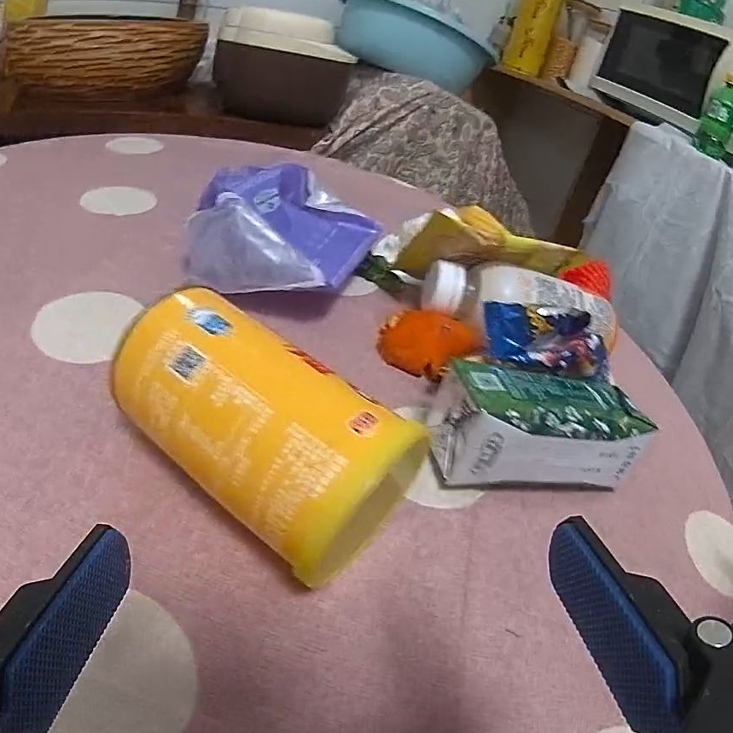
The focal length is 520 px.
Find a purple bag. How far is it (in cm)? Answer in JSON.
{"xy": [270, 231], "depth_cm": 29.8}
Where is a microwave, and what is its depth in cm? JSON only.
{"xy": [663, 61], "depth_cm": 76.1}
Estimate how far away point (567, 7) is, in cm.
97.3
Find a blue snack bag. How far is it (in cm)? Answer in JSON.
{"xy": [543, 334], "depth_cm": 26.8}
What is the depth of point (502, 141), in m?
1.384
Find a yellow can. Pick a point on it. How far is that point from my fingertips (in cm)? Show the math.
Where the fingertips would meet: at (341, 511), depth ≈ 13.1 cm
Yellow can: at (266, 427), depth ≈ 16.3 cm
Forward = object depth − fingertip depth = 16.3 − 13.1 = 3.2 cm
Right of the fingertips ≈ -2.4 cm
Down from the fingertips ≈ -1.8 cm
Straight-line distance = √(forward² + right² + down²) = √(3.2² + (-2.4)² + (-1.8)²) = 4.4 cm
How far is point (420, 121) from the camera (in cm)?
84.2
